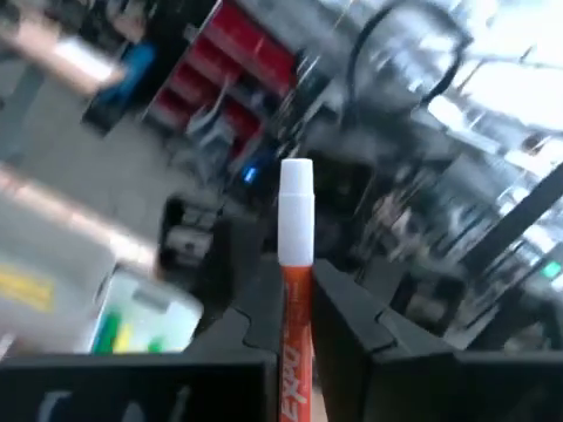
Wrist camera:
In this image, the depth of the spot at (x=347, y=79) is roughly 4.394 m.
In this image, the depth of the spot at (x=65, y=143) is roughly 2.598 m.
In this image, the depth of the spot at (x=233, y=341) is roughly 0.062 m.
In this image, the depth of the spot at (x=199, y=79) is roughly 3.971 m.
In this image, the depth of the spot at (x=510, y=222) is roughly 0.678 m.
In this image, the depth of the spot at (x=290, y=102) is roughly 4.269 m.
